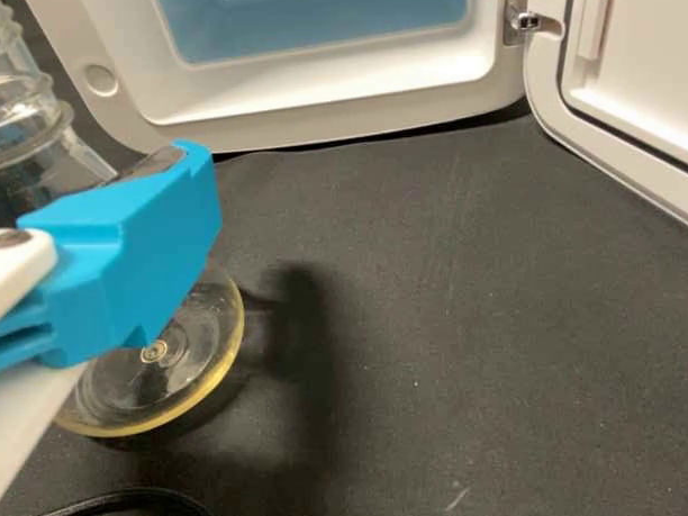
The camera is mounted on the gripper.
The estimated depth of the point at column 328, row 240 from the camera is 24.2 centimetres.
From where the picture was taken, the point at column 499, row 114 is about 29.5 centimetres away.
Measured from the camera, the point at column 673, row 255 is 19.8 centimetres away.
The point at column 250, row 138 appears at a camera distance of 30.5 centimetres.
Relative to the camera, the point at column 490, row 24 sits at a depth of 26.3 centimetres.
